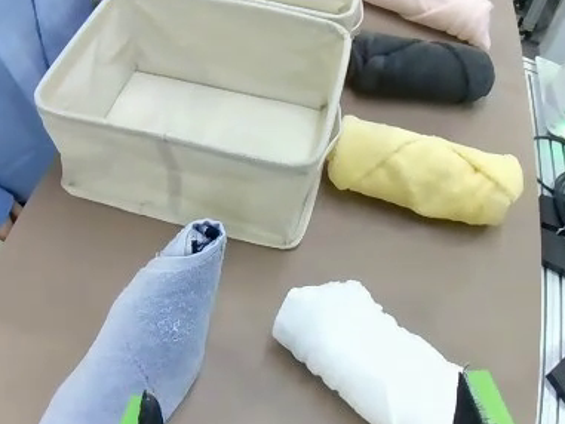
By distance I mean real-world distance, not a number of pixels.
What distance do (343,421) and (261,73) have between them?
0.415 metres

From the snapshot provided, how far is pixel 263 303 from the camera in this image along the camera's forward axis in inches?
20.84

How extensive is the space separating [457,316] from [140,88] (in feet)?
1.554

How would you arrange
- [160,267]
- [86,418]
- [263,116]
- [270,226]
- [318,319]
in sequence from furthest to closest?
[263,116]
[270,226]
[318,319]
[86,418]
[160,267]

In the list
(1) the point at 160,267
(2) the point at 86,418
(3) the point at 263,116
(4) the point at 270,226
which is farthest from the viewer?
(3) the point at 263,116

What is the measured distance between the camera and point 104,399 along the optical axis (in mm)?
370

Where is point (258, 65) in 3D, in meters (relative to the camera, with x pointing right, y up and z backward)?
(-0.028, 0.178, -0.639)

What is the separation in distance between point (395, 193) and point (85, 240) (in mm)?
337

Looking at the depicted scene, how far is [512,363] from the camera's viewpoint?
1.723 ft

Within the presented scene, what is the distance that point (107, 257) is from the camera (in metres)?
0.533

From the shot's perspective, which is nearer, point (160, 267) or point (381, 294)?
point (160, 267)

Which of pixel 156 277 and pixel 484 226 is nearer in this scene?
pixel 156 277

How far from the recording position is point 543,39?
234.4 cm

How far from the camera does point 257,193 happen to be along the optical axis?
49.7cm

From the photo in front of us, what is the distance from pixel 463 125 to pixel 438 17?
0.203 meters

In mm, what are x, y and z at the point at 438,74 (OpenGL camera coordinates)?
(207, 183, -680)

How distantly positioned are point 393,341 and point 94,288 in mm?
295

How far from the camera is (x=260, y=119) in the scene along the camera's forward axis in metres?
0.656

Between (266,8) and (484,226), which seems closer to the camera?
(266,8)

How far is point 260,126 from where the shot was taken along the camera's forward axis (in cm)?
65.0

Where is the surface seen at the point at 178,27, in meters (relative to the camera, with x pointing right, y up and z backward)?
(-0.123, 0.224, -0.614)

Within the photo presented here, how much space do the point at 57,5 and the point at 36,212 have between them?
29.7 cm

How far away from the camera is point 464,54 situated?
68.4cm
